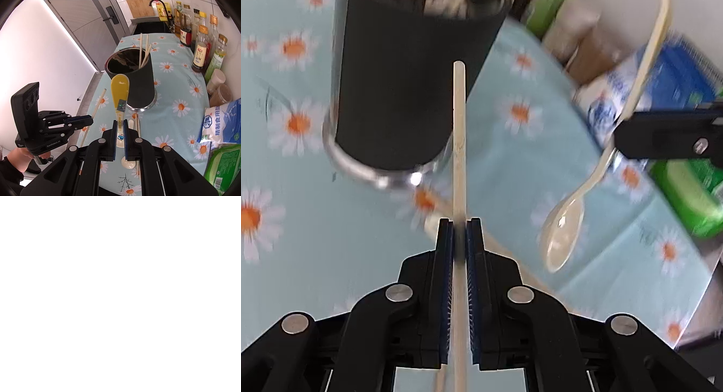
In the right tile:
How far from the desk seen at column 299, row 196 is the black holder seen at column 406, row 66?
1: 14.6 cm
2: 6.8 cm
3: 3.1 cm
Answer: 1
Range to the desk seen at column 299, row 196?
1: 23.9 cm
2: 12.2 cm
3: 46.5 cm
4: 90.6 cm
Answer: 1
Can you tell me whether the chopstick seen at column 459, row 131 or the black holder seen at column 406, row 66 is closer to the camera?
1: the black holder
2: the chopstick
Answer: 2
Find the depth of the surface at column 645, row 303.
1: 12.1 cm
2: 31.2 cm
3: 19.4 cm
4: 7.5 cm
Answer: 2
